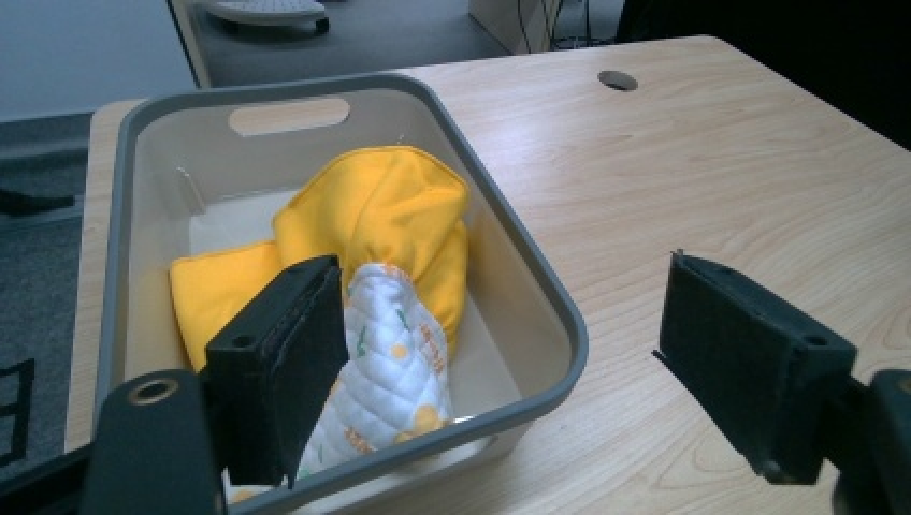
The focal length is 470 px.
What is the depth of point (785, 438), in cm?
6.9
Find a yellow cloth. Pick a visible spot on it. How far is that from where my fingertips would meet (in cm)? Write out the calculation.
Where the fingertips would meet: at (498, 284), depth: about 11.2 cm
Yellow cloth: at (374, 213), depth: about 22.5 cm
Ahead = object depth - fingertip depth = 22.5 - 11.2 = 11.3 cm
Right of the fingertips: about -4.9 cm
Down from the fingertips: about -2.7 cm
Distance = sqrt(ahead^2 + right^2 + down^2) = sqrt(11.3^2 + (-4.9)^2 + (-2.7)^2) = 12.6 cm
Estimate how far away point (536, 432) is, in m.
0.265
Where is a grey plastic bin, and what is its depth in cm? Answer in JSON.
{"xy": [222, 149], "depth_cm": 32.8}
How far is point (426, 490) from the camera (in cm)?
23.9
